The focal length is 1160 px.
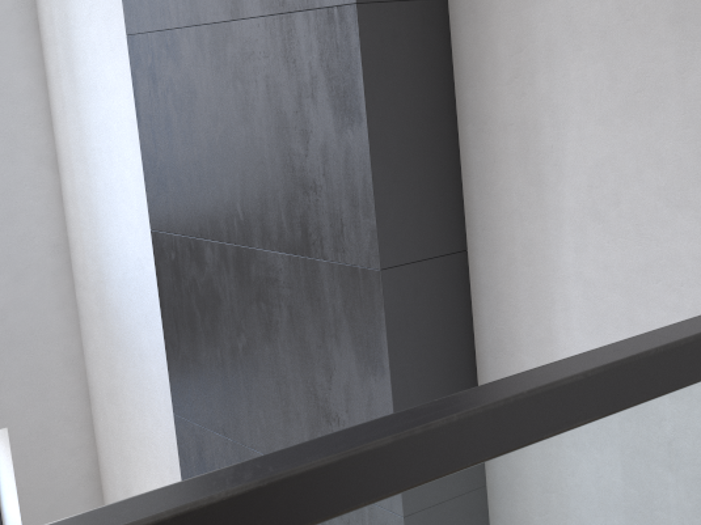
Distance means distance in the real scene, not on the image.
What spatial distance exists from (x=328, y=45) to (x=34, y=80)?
3.11 m

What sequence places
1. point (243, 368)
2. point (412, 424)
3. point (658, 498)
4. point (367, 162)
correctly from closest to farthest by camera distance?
point (412, 424)
point (658, 498)
point (367, 162)
point (243, 368)

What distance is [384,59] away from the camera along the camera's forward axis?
3.18 m

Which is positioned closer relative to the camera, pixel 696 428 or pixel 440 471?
pixel 440 471

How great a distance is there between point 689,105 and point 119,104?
322 cm

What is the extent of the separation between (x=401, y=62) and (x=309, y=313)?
0.86 metres

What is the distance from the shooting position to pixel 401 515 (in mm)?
974

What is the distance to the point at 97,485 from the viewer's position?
636 centimetres

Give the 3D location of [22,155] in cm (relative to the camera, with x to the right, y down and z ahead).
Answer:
(-165, -54, 595)

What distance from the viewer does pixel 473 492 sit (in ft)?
3.34

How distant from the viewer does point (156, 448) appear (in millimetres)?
5652

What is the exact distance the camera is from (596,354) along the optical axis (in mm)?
1107

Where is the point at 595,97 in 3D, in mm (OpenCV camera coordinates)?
(616, -415, 2890)

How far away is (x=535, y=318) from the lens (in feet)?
10.6

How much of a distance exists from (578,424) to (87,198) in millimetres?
5014

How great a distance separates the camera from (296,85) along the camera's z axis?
3.43 m

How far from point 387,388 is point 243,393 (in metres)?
0.90

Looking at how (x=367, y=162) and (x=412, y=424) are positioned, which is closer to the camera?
(x=412, y=424)

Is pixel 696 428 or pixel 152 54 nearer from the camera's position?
pixel 696 428

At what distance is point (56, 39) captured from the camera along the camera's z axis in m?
5.77

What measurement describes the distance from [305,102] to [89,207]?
2669 mm

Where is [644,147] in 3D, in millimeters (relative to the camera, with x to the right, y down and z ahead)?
(713, -280, 2790)

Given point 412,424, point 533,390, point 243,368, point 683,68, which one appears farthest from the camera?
point 243,368
